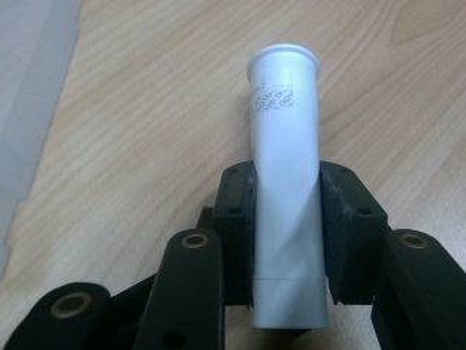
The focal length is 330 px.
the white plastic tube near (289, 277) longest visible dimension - 8 cm
